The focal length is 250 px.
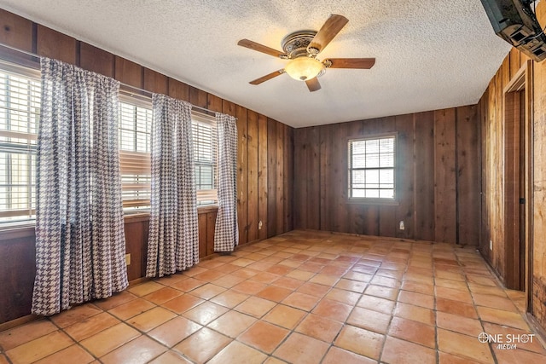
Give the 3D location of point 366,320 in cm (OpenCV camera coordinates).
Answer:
(73, 108, 194)

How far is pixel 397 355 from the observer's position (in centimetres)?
153

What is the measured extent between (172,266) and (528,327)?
317 cm

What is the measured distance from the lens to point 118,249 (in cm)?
234

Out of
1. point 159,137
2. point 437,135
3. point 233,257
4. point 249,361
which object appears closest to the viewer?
point 249,361

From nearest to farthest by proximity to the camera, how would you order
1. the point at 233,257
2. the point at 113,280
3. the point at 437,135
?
the point at 113,280, the point at 233,257, the point at 437,135

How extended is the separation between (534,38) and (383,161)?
3694mm

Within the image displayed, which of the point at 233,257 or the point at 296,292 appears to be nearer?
the point at 296,292

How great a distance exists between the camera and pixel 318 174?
5449 mm

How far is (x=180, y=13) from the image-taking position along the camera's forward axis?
188 centimetres

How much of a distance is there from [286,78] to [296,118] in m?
1.91

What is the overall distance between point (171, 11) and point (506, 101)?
10.6ft

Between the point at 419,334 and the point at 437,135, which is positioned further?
the point at 437,135

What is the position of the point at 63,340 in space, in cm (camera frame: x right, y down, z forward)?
(-143, 109, 170)

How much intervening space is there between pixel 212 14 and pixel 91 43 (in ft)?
4.11

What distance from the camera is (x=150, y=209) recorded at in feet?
8.87

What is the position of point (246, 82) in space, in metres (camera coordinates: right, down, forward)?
(-0.33, -1.27, 3.16)

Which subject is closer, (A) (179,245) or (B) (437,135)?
(A) (179,245)

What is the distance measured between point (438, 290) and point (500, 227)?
3.50 feet

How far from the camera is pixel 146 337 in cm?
174

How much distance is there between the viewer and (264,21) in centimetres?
194

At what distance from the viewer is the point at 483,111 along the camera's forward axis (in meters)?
3.61

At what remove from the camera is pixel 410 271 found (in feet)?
9.80
